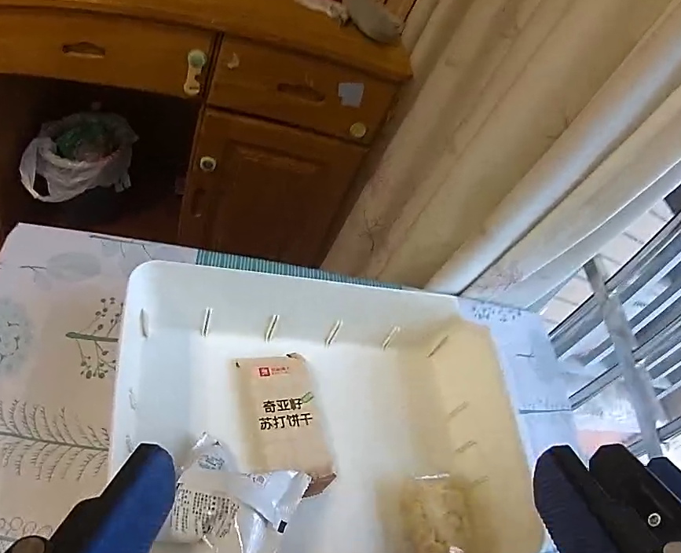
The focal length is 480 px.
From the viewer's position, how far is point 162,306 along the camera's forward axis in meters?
0.380

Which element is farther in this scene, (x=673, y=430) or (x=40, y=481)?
(x=673, y=430)

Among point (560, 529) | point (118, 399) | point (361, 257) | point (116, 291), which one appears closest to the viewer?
point (560, 529)

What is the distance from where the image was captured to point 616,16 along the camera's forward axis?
317mm

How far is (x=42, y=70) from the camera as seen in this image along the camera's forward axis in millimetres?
716

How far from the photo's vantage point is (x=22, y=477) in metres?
0.282

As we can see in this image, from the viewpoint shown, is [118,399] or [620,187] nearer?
[118,399]

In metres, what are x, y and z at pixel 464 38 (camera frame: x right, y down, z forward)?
(0.185, -0.365, 0.656)

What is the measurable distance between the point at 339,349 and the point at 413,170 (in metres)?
0.390

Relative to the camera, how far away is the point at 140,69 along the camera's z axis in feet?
2.471

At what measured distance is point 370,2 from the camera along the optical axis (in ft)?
2.857

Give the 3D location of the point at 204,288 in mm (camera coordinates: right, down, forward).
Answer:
(-108, 9, 375)

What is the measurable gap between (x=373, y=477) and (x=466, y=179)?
312mm

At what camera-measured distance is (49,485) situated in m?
0.289

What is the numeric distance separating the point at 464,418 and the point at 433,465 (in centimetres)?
5.3

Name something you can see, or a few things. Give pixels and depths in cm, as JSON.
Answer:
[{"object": "white tray", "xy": [298, 291], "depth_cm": 39.6}]

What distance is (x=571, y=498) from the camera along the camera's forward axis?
89 mm

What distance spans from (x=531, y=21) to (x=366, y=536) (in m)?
0.537
